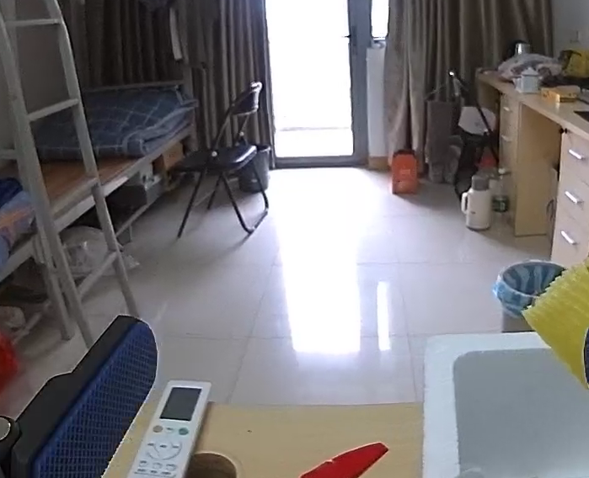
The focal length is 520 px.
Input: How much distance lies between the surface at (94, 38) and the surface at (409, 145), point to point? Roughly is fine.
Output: 247 cm
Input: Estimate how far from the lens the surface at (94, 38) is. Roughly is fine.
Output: 350 cm
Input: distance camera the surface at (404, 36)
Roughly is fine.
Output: 320 cm
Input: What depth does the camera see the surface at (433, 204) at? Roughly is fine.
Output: 298 cm
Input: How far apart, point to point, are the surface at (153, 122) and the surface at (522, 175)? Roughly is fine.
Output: 212 cm
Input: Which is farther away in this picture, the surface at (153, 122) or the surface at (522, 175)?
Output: the surface at (153, 122)
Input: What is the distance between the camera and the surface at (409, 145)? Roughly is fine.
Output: 346 cm
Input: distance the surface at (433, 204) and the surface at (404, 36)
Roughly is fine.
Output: 116 cm
